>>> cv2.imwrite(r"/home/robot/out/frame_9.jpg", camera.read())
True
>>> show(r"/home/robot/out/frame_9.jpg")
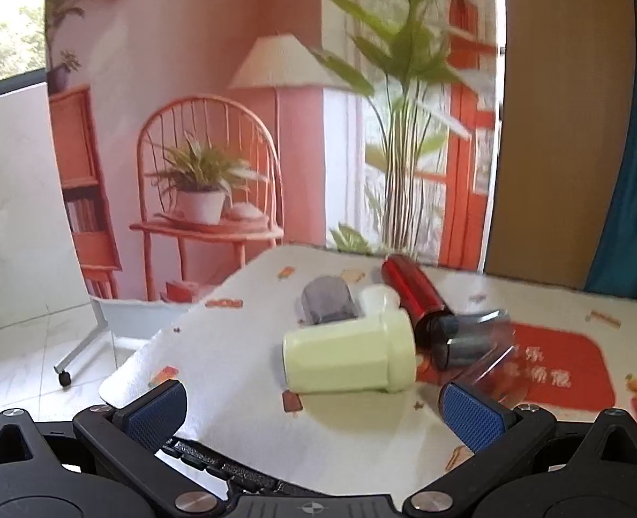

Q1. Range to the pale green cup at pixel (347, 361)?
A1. 396 millimeters.

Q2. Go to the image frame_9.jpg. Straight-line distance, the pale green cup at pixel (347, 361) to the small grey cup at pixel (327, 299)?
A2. 131 millimeters.

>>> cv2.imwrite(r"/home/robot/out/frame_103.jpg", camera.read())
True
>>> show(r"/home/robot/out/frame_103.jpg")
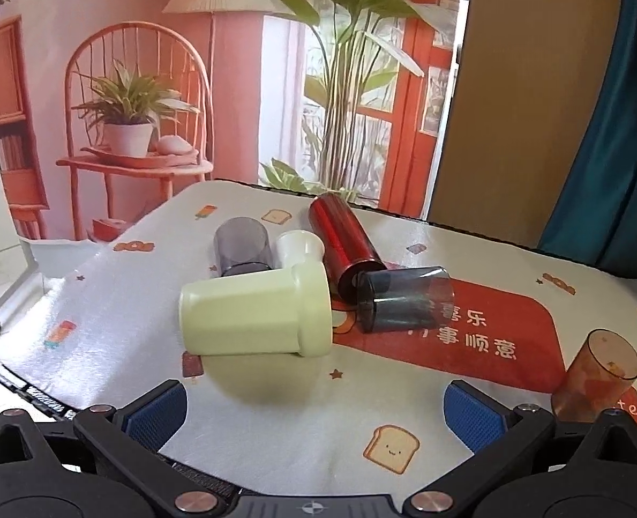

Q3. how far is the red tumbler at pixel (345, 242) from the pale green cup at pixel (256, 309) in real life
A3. 172 millimeters.

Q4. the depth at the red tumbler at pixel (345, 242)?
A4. 476 millimeters.

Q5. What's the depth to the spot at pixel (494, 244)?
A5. 626 millimeters.

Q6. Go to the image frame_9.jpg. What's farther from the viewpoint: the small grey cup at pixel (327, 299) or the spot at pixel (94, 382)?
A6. The spot at pixel (94, 382).

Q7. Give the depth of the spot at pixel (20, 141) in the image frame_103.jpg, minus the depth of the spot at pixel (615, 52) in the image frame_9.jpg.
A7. 369 millimeters.

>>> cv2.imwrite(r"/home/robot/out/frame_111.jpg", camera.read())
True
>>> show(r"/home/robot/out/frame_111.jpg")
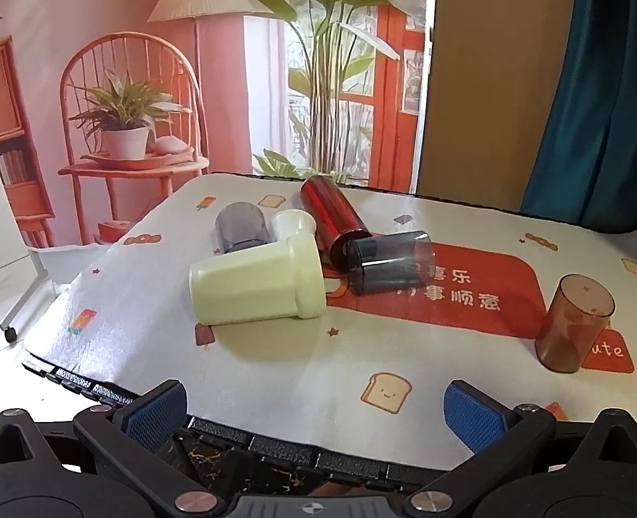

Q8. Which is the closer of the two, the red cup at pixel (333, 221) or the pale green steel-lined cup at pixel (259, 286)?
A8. The pale green steel-lined cup.

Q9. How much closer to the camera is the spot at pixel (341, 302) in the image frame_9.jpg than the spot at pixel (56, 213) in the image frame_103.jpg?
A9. 482 millimeters.

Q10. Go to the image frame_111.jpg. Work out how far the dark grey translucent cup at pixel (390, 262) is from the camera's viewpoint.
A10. 447 millimeters.

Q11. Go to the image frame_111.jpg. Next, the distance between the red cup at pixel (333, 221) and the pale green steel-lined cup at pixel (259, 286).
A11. 166 millimeters.

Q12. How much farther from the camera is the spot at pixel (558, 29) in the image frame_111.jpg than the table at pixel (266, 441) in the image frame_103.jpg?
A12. 197 millimeters.

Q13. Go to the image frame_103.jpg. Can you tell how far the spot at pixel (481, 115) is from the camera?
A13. 700 millimeters.

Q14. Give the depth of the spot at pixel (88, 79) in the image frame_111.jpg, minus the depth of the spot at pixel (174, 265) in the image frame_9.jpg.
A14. -312 millimeters.

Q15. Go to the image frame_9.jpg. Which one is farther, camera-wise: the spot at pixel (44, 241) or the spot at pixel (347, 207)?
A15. The spot at pixel (44, 241).

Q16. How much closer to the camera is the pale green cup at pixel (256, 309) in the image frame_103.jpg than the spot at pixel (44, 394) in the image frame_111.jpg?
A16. 534 millimeters.

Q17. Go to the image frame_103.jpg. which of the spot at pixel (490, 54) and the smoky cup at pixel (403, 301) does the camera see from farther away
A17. The spot at pixel (490, 54).

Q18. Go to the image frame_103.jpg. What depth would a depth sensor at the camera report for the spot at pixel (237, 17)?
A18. 693 millimeters.

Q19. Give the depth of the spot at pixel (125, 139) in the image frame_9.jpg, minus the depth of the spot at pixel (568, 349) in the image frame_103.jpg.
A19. 540 millimeters.

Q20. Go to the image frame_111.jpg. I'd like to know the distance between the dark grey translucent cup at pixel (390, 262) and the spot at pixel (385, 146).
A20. 513 millimeters.

